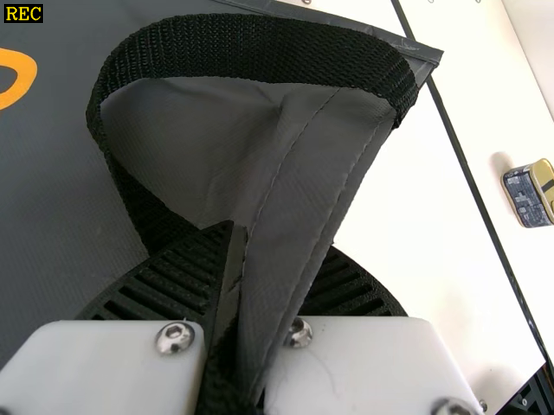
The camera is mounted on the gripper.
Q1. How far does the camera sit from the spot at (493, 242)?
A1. 0.467 m.

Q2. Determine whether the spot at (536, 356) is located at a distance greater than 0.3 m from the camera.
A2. Yes.

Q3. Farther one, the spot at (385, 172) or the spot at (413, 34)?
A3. The spot at (413, 34).

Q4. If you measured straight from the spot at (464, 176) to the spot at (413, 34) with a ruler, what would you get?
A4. 0.227 m.

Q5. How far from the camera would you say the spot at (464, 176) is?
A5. 0.475 m.

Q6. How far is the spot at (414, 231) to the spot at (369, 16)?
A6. 0.305 m.

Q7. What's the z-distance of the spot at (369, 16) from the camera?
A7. 0.471 m.

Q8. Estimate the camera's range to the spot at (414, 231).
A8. 0.414 m.

